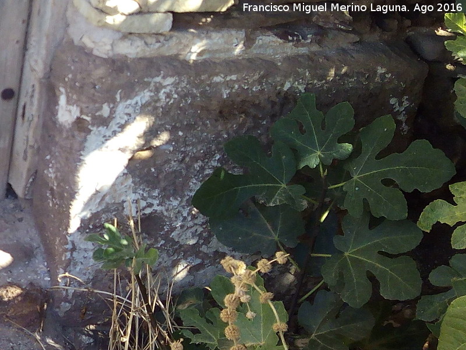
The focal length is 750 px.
(1) At what distance from the camera does the small rock near 429,45 appear? Roughly is fine. Don't use digits.
Solution: Five feet
(2) How about the large green fig leaf near 393,168, does it exceed 0.28 feet across? Reply YES or NO.
Solution: YES
(3) The large green fig leaf near 393,168 to the small rock near 429,45, how far? Roughly is fine. Don't use digits.
Solution: One foot
(4) How far is the plant branch near 308,256 from where the picture was taken? Roughly is fine. Don't use digits.
Solution: Four feet
